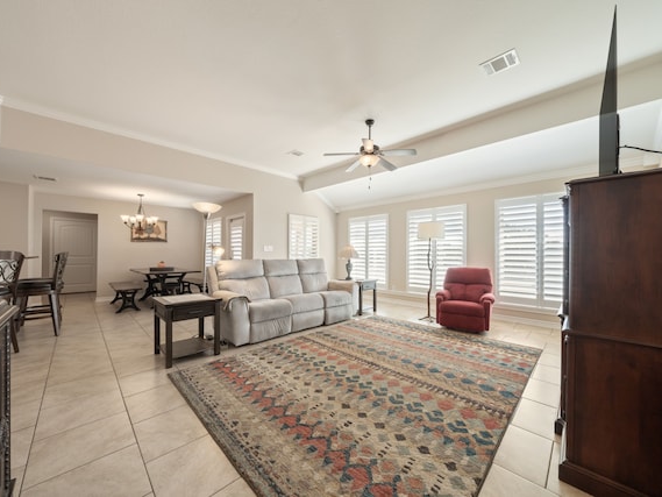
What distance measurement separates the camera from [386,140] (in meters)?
4.26

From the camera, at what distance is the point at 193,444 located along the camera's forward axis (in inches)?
66.6

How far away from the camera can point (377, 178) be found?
5373mm

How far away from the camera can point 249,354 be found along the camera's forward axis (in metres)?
3.07

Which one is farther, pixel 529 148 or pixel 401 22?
pixel 529 148

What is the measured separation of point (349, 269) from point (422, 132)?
269cm

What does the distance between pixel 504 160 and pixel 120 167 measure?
569 cm

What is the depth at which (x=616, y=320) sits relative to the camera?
1243 mm

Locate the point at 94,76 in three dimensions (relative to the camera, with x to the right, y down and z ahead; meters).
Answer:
(-2.39, -1.75, 2.80)

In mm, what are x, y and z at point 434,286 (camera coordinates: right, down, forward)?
(2104, 778, 5447)

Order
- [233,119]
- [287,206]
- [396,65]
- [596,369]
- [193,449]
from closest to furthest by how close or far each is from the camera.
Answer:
[596,369] → [193,449] → [396,65] → [233,119] → [287,206]

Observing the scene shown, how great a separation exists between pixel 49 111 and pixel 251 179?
282 cm

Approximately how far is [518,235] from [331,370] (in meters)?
3.82

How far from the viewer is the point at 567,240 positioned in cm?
166

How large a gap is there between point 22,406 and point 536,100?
18.4ft

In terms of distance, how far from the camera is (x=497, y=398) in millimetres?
2163

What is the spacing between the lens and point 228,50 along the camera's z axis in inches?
95.3

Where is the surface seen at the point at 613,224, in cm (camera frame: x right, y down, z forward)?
(134, -12, 125)

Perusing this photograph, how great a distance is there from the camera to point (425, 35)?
7.26 ft

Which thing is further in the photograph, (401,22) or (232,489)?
(401,22)

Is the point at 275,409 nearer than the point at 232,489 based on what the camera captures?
No

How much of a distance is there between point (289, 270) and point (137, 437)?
9.88 ft

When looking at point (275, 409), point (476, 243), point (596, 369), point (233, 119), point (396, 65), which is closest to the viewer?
point (596, 369)
